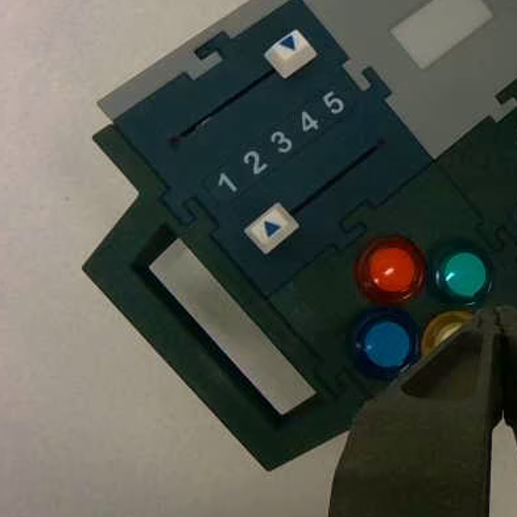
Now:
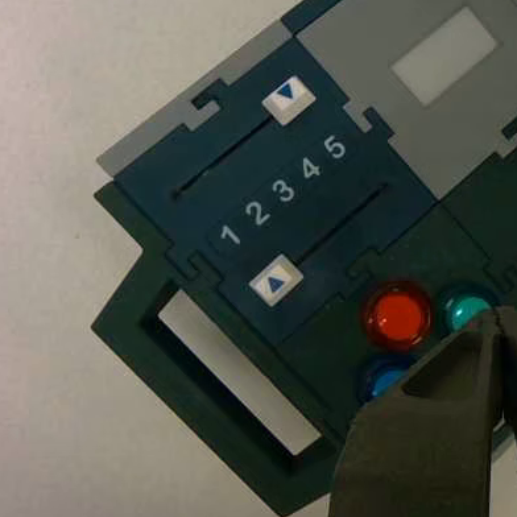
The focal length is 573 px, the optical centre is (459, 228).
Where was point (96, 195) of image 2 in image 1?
[95, 137]
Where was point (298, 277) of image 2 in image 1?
[294, 225]
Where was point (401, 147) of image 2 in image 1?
[398, 106]
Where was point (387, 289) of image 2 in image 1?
[380, 243]
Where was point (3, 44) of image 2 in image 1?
[3, 5]
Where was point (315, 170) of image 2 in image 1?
[314, 124]
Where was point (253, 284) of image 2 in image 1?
[249, 229]
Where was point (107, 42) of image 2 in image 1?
[108, 9]
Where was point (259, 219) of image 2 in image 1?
[256, 168]
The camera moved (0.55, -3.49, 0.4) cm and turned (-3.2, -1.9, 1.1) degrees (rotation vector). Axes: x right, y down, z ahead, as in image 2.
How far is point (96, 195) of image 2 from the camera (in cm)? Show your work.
Match in image 1: (95, 137)
Lens distortion: small
Corrected for the turn = (95, 137) rotated by (3.2, 1.9, -1.1) degrees = (116, 113)
Disparity in y = 113 - 195 = -82 px
Pixels from centre = 113 - 228 = -115 px
Depth = (focal length * move down - pixels from centre * move ahead) / disparity = (573 * (-3.49) - (-115) * 0.4) / (-82) = (-1999.77 - (-46)) / (-82) = -1953.77 / (-82) = 23.8 cm
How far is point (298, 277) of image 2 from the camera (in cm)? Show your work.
Match in image 1: (294, 225)
Lens distortion: small
Corrected for the turn = (294, 225) rotated by (3.2, 1.9, -1.1) degrees = (314, 196)
Disparity in y = 196 - 277 = -81 px
Pixels from centre = 196 - 228 = -32 px
Depth = (focal length * move down - pixels from centre * move ahead) / disparity = (573 * (-3.49) - (-32) * 0.4) / (-81) = (-1999.77 - (-12.8)) / (-81) = -1986.97 / (-81) = 24.5 cm
